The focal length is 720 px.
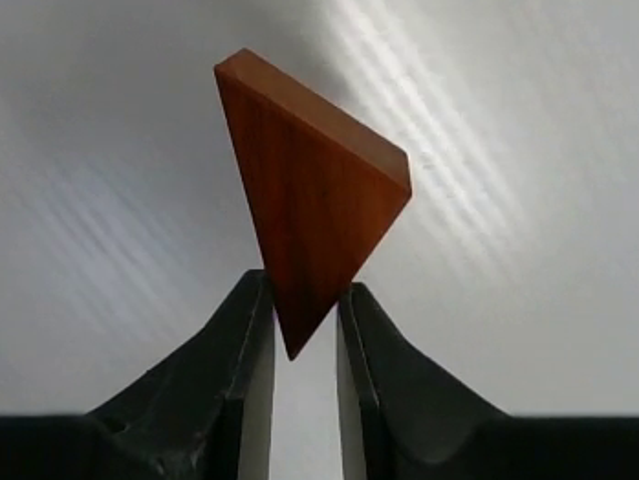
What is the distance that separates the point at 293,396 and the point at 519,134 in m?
0.10

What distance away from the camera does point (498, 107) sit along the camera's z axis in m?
0.19

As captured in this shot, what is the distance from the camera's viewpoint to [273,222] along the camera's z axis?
13.0 centimetres

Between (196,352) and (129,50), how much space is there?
10.2cm

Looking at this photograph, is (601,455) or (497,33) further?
(497,33)

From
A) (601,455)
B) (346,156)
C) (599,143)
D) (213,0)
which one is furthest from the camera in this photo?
(599,143)

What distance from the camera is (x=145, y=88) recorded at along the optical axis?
180mm

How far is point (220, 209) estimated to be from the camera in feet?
0.64

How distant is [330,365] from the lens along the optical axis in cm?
21.5

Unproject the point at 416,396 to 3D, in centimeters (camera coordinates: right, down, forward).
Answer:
(1.1, 1.8, 8.6)

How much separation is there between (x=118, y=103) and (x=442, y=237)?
9.4 centimetres

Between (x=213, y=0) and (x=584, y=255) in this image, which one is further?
(x=584, y=255)

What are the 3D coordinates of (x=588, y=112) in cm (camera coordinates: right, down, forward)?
(7.2, -3.4, 19.1)

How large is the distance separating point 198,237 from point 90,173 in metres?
0.03

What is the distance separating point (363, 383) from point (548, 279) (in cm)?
13.3

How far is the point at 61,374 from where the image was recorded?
20.9 cm

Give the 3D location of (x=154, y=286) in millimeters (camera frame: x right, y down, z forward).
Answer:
(-46, 13, 201)

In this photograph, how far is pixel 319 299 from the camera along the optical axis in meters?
0.14

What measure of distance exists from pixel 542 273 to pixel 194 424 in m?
0.15

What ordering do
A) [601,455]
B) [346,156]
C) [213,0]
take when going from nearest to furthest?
[601,455], [346,156], [213,0]

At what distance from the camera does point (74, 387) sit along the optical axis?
0.693ft

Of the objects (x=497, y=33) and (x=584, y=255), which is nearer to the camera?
(x=497, y=33)

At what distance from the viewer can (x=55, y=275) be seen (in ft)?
0.65
